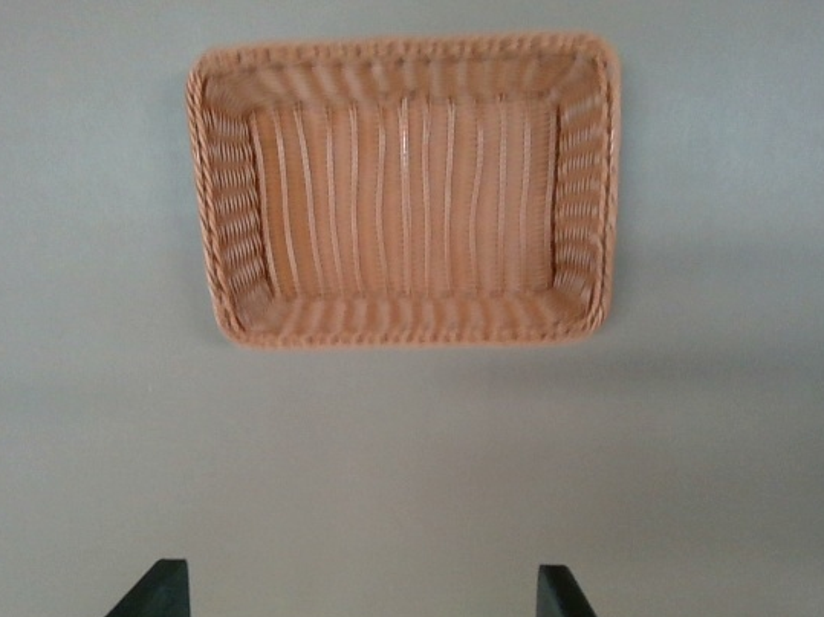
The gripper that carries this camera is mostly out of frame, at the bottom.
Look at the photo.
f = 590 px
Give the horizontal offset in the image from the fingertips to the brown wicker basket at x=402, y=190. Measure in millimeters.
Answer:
Right 10 mm
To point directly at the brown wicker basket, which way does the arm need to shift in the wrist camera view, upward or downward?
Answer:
Up
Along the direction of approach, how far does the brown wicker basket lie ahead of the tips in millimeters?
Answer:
395 mm
